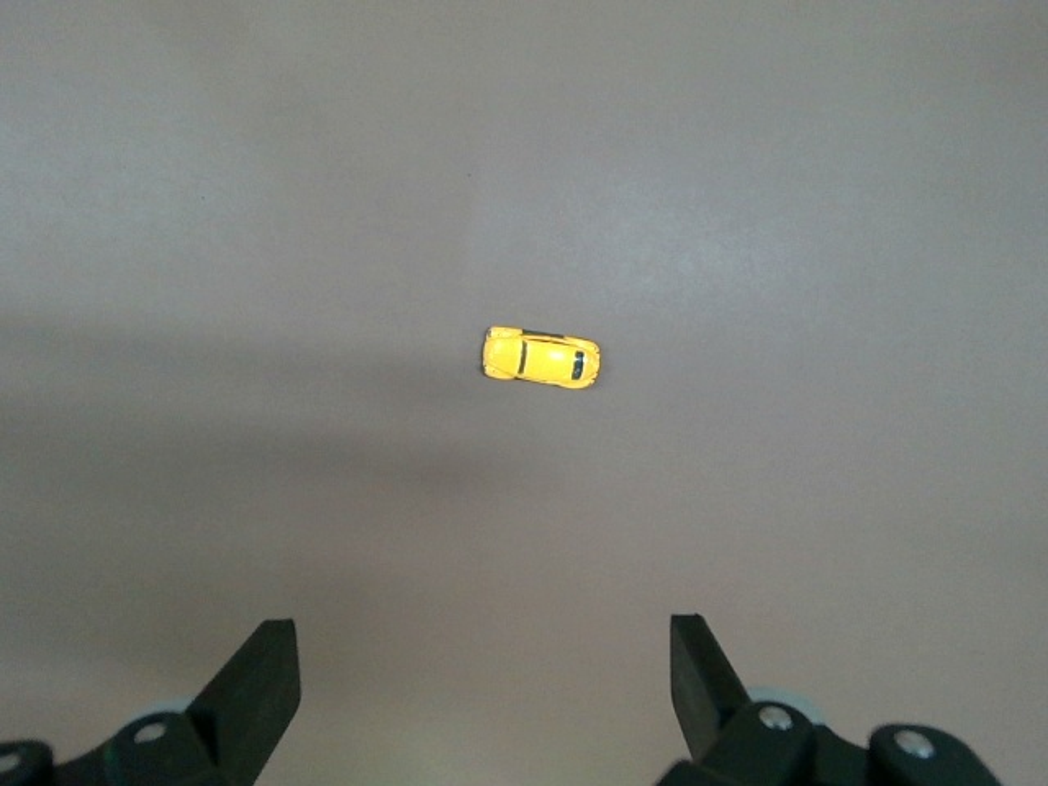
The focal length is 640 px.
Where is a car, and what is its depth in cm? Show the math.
Position in the image: (539, 354)
Endpoints: (482, 350), (600, 366)
Size in pixels = sqrt((600 - 482)**2 + (366 - 350)**2) = 119 px
Real size ~ 10.6 cm
Distance from the camera = focal length * real size / size in pixels = 640 * 10.6 / 119 = 57.0 cm
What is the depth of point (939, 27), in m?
0.533
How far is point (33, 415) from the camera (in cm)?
62.0
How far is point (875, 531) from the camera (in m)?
0.600
